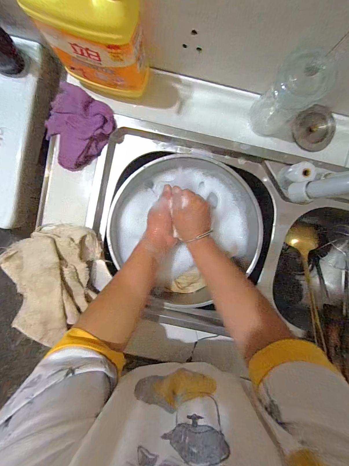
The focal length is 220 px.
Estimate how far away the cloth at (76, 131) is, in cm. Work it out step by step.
Edges: (102, 101), (63, 168)
Real size ~ 15.2 cm
Size in pixels = sqrt((102 - 63)**2 + (168 - 101)**2) = 78 px
Depth = focal length * real size / size in pixels = 220 * 15.2 / 78 = 42.9 cm
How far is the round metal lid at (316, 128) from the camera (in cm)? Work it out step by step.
Edges: (315, 104), (315, 152)
Real size ~ 9.4 cm
Size in pixels = 152 - 104 = 48 px
Depth = focal length * real size / size in pixels = 220 * 9.4 / 48 = 43.1 cm
